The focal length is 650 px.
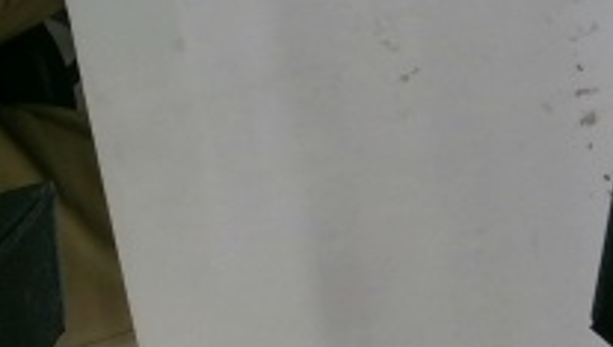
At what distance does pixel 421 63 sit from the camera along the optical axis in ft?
0.79

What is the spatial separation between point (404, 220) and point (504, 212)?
37 millimetres

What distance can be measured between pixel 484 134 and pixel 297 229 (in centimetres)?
7.8

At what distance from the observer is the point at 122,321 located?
0.41 m

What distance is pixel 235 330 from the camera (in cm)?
24.9

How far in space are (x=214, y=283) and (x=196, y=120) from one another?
0.06m

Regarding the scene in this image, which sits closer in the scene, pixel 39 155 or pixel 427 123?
pixel 427 123

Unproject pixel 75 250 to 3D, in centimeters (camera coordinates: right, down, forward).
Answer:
(-14.7, 4.9, 40.0)

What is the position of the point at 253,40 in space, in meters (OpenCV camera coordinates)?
(-0.020, -0.050, 0.240)

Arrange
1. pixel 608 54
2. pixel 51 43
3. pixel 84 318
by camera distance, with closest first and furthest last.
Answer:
pixel 608 54 → pixel 84 318 → pixel 51 43

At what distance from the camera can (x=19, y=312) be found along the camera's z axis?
82 mm

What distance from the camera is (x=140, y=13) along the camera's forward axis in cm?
24.0

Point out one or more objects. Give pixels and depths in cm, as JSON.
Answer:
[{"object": "smudged sheet", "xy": [383, 194], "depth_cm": 24.5}]

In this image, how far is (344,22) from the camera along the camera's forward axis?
24.0 centimetres

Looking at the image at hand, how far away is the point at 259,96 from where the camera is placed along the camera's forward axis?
0.794ft

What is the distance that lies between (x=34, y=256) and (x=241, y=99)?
162mm

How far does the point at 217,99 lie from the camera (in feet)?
0.79

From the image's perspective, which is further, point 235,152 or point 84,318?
point 84,318
